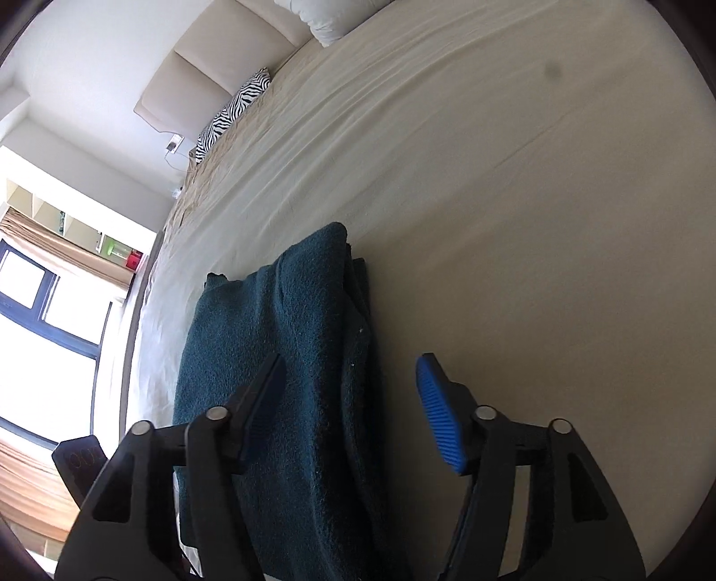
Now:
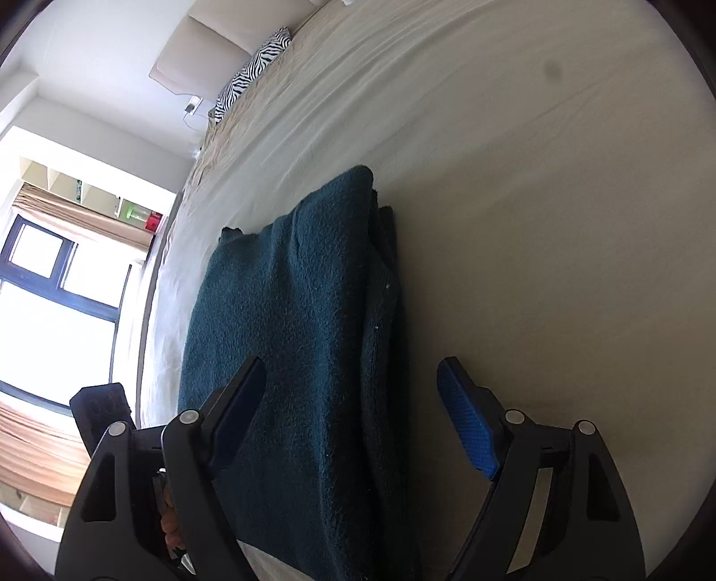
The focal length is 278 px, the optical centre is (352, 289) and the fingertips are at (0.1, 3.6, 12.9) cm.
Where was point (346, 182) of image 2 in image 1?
[323, 238]
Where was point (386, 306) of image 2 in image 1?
[360, 348]
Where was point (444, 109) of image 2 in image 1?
[412, 162]
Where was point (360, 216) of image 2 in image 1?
[336, 270]
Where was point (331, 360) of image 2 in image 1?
[316, 394]
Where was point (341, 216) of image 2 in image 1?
[320, 271]
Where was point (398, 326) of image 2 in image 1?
[372, 366]
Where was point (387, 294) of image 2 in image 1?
[361, 337]
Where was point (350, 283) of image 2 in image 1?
[329, 329]
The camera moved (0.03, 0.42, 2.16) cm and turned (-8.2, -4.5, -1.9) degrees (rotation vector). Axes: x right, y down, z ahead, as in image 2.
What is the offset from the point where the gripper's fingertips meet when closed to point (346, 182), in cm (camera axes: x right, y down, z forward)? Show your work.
Match in image 1: (323, 238)
Lens distortion: too large to triangulate
Depth by eye ~ 17.5 cm
Right of the camera ~ -0.4 cm
Down from the camera ~ -7.1 cm
From the fingertips = (right, down, depth) - fingertips = (-0.4, -7.1, 17.5) - (0.1, 3.6, 12.9) = (-0.5, -10.7, 4.6) cm
Between the fingers? no
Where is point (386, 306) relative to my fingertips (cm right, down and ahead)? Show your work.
Match in image 1: (360, 348)
Lens distortion: small
With the camera's turn undone = (360, 348) rotated by (8.2, 4.5, 1.9) degrees = (380, 308)
Parallax in x = 380 - 386 = -6 px, too small to triangulate
Depth by eye ~ 13.9 cm
Right of the camera = (x - centre x) * depth / focal length = (386 - 352) * 13.9 / 278 = 1.7 cm
Down from the camera = (y - centre y) * depth / focal length = (306 - 289) * 13.9 / 278 = 0.9 cm
From the fingertips = (right, down, depth) - fingertips = (1.7, 0.9, 13.9) - (0.1, 3.6, 12.9) = (1.6, -2.7, 1.0) cm
Between the fingers? no
